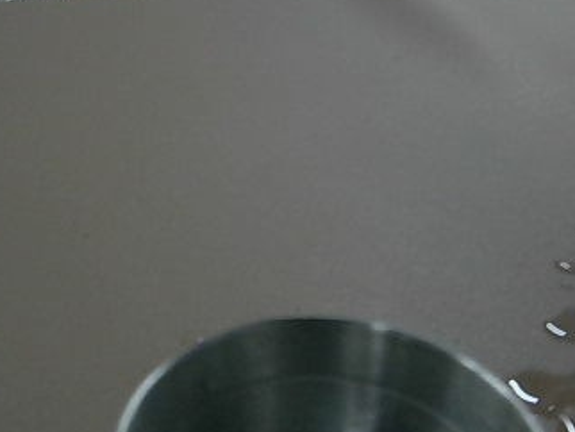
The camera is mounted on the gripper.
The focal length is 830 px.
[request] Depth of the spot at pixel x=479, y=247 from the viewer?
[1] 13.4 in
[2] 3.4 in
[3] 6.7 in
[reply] [1] 13.4 in
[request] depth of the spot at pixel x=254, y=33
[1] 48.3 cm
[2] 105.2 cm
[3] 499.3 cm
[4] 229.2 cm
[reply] [1] 48.3 cm
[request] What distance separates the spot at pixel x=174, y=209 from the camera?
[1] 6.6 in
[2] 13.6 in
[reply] [2] 13.6 in
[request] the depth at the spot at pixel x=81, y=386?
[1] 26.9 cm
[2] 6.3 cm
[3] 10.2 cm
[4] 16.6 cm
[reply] [1] 26.9 cm
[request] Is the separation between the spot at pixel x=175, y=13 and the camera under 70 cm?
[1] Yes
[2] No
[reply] [1] Yes
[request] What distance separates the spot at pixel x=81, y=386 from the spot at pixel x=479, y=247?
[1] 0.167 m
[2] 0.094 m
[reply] [1] 0.167 m
